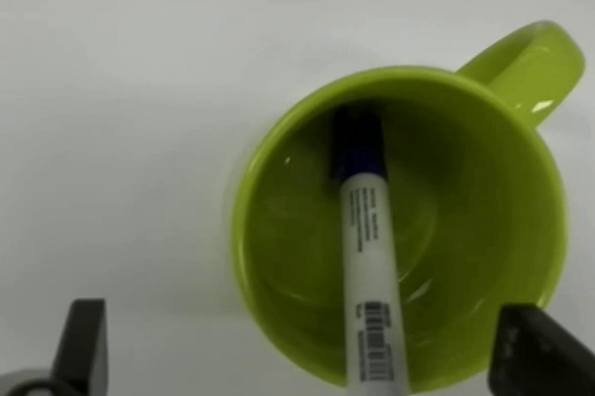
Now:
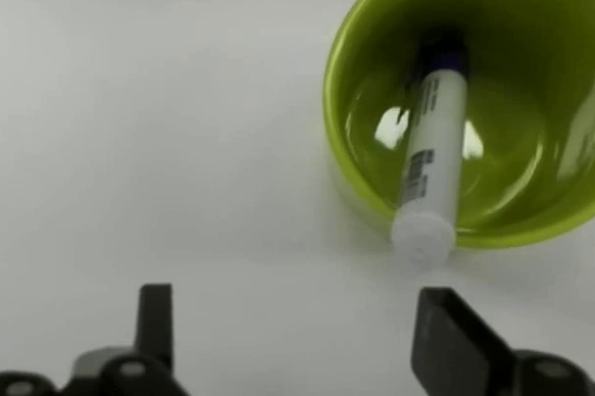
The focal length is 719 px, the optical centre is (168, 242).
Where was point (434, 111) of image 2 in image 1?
moved
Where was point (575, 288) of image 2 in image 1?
hidden
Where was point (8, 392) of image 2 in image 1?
on the gripper
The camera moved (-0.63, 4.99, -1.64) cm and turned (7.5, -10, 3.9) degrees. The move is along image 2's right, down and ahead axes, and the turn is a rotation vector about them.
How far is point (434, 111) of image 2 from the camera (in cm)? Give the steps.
In image 1: it moved, so can't triangulate
Estimated depth: about 21.0 cm
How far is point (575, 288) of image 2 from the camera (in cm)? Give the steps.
In image 1: hidden, so can't triangulate
Estimated depth: about 27.2 cm
